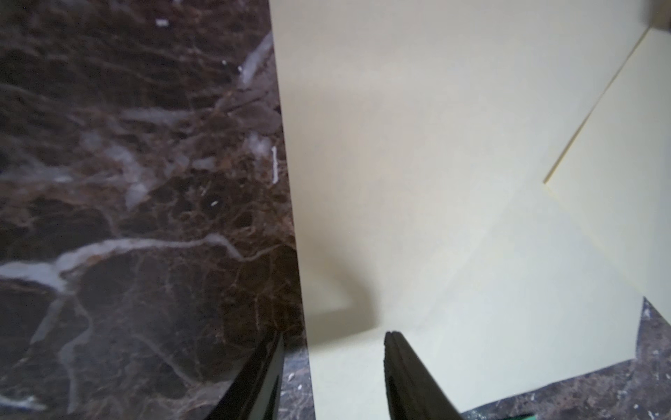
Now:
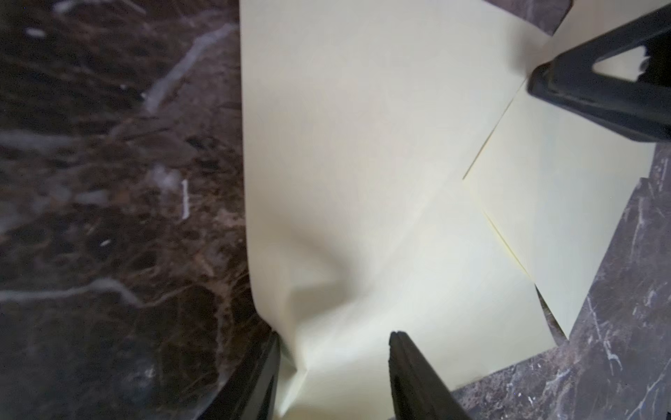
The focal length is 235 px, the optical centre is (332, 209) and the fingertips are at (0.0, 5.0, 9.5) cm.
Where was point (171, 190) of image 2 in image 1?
[263, 156]
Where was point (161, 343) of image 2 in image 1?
[257, 294]
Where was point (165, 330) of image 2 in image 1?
[260, 283]
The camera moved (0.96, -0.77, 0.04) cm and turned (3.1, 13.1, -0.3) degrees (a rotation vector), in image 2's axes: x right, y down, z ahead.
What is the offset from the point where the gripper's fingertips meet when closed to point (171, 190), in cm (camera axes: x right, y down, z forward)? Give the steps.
Match in image 1: (263, 156)
Lens distortion: small
With the camera's turn undone = (263, 156) rotated by (-3.1, -13.1, 0.3) degrees = (201, 164)
Disparity in x = 201 − 171 = 30 px
Pixels from centre = 201 − 332 = -131 px
Depth = (focal length × move right − pixels from centre × move ahead) ÷ disparity = (235 × 0.96 − (-131) × 0.04) ÷ 30 = (225.6 − (-5.24)) ÷ 30 = 230.84 ÷ 30 = 7.7 cm
Right of the camera = (x − centre x) × depth ÷ focal length = (171 − 332) × 7.7 ÷ 235 = -5.3 cm
Down from the camera = (y − centre y) × depth ÷ focal length = (190 − 209) × 7.7 ÷ 235 = -0.6 cm
From the fingertips = (right, down, depth) − fingertips = (-5.3, -0.6, 7.7) − (0.0, 5.0, 9.5) = (-5.3, -5.6, -1.8) cm
Would closing now pinch that exact spot? no
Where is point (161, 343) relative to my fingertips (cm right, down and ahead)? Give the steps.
Match in image 1: (257, 294)
Lens distortion: small
With the camera's turn undone = (257, 294) rotated by (-3.1, -13.1, 0.3) degrees = (189, 319)
Disparity in x = 189 − 161 = 28 px
Pixels from centre = 189 − 332 = -143 px
Depth = (focal length × move right − pixels from centre × move ahead) ÷ disparity = (235 × 0.96 − (-143) × 0.04) ÷ 28 = (225.6 − (-5.72)) ÷ 28 = 231.32 ÷ 28 = 8.3 cm
Right of the camera ≈ -6.0 cm
Down from the camera ≈ 4.4 cm
From the fingertips = (right, down, depth) − fingertips = (-6.0, 4.4, 8.3) − (0.0, 5.0, 9.5) = (-6.0, -0.6, -1.2) cm
Would closing now pinch that exact spot? no
